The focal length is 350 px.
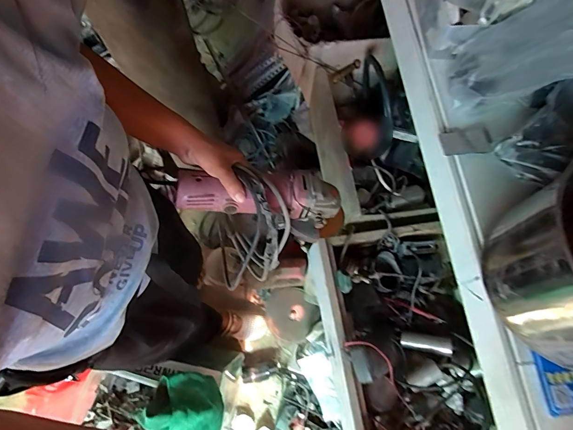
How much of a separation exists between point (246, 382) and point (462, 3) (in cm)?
123.2

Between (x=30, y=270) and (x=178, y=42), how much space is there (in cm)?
78.6

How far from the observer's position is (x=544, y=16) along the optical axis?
368 mm

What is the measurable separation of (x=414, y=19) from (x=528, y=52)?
18.9 cm

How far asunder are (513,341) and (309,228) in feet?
0.971

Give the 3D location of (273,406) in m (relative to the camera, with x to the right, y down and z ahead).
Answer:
(-0.048, 0.683, 1.232)

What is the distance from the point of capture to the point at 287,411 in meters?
1.167

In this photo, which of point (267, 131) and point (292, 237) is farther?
point (267, 131)

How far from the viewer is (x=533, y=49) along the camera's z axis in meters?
0.372

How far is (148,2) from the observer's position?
0.676 metres

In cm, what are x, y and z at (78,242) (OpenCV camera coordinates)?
(-16.6, 2.2, 26.3)

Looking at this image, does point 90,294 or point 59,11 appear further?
point 90,294

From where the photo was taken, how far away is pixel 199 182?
1.625 feet

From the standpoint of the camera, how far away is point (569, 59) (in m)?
0.344

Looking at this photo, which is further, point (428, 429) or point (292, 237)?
point (292, 237)

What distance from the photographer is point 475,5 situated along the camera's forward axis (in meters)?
0.411

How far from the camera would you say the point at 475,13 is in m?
0.421

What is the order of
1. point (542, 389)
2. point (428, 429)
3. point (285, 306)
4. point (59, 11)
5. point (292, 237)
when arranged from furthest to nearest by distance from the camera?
1. point (285, 306)
2. point (292, 237)
3. point (428, 429)
4. point (542, 389)
5. point (59, 11)

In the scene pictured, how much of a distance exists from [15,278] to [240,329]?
3.607 feet

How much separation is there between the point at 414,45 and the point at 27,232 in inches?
20.73

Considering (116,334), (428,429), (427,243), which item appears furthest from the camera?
(427,243)

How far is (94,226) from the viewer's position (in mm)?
282

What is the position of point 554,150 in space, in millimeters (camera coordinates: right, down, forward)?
(277, -67, 383)
